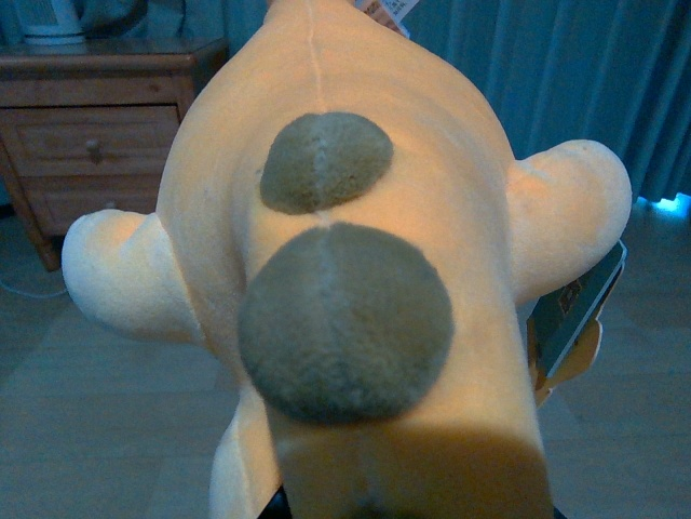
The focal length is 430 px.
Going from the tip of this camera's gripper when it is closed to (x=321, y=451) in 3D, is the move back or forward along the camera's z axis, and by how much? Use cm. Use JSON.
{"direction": "back", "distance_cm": 4.3}

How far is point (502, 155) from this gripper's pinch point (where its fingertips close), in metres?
0.069

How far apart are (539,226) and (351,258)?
0.250ft

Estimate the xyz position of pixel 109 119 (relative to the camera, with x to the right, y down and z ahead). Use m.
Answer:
(-0.549, -0.337, 0.992)

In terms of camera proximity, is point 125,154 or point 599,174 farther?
point 125,154

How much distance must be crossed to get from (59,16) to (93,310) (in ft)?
4.219

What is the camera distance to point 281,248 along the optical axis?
6.5cm

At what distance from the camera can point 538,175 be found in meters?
0.121

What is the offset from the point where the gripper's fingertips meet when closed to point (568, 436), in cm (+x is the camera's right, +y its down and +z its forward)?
(36.2, 26.3, 60.7)

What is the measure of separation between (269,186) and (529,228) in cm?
7.7

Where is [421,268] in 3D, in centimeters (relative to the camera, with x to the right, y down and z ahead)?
(1.1, 0.1, 6.3)

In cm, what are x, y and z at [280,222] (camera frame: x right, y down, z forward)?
(-1.0, -0.7, 6.8)

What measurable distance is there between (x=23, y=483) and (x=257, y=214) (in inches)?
32.28

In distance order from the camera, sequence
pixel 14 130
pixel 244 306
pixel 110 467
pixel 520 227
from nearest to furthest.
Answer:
pixel 244 306 < pixel 520 227 < pixel 110 467 < pixel 14 130

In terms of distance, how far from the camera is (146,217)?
4.97 inches

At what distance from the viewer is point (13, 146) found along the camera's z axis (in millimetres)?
1007

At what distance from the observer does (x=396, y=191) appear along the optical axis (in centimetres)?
6.8

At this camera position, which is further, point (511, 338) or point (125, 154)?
point (125, 154)

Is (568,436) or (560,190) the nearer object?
(560,190)

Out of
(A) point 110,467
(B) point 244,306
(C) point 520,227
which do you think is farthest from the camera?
(A) point 110,467

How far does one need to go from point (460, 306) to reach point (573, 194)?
74 mm

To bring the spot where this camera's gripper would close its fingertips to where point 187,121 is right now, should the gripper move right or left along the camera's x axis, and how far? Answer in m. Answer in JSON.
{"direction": "left", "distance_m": 0.053}

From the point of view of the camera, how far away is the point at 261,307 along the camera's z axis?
59mm

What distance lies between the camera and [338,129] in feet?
0.220

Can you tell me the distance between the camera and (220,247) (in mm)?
100

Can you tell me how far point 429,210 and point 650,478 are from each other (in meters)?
0.807

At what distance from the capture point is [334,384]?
0.054 m
